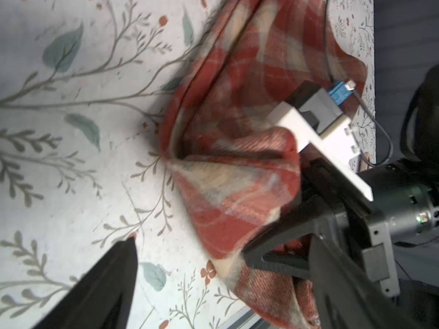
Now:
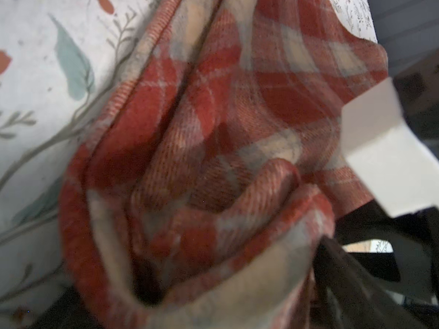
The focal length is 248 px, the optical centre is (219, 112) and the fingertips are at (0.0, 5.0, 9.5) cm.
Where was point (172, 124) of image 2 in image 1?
[217, 82]
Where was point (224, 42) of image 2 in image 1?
[250, 43]
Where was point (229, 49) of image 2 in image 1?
[252, 48]
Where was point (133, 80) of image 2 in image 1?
[204, 57]
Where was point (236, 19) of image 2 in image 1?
[259, 30]
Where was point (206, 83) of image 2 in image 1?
[236, 65]
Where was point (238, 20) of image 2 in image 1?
[260, 31]
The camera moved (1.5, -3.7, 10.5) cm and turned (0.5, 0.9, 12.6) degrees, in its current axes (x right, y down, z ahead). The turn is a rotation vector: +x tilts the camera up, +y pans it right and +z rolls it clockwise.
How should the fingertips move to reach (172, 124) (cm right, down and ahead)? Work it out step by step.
Same point in image 1: (217, 82)
Lens distortion: small, but non-square pixels can throw off triangulation
Depth ≈ 11.4 cm
Right of the camera = (x − centre x) × depth ÷ focal length = (172 − 219) × 11.4 ÷ 248 = -2.2 cm
Down from the camera = (y − centre y) × depth ÷ focal length = (124 − 112) × 11.4 ÷ 248 = 0.6 cm
From the fingertips = (right, down, depth) − fingertips = (-2.2, 0.6, 11.4) − (0.0, 5.0, 9.5) = (-2.2, -4.4, 1.9) cm
If I closed now, would that point be between the fingertips? no
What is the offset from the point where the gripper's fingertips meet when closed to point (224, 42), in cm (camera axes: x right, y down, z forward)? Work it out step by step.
Same point in image 1: (250, 43)
Lens distortion: small, but non-square pixels can throw off triangulation
Depth ≈ 14.2 cm
Right of the camera ≈ 0.3 cm
Down from the camera ≈ -3.8 cm
From the fingertips = (right, down, depth) − fingertips = (0.3, -3.8, 14.2) − (0.0, 5.0, 9.5) = (0.3, -8.8, 4.7) cm
If I closed now, would that point be between the fingertips? no
